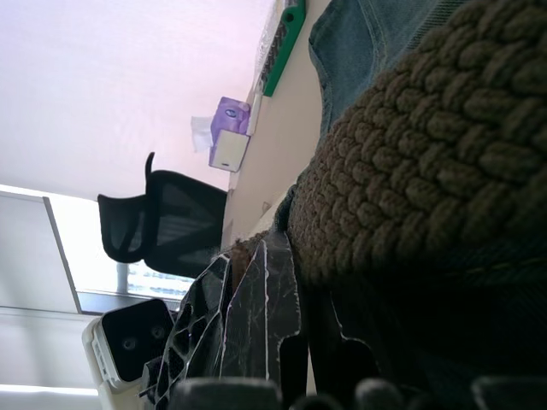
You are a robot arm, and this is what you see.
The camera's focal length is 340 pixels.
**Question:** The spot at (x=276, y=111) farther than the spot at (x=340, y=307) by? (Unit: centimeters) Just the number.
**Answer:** 41.8

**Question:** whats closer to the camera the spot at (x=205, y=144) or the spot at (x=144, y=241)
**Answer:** spot at (x=205, y=144)

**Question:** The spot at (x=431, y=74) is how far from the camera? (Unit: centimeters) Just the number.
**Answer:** 6.0

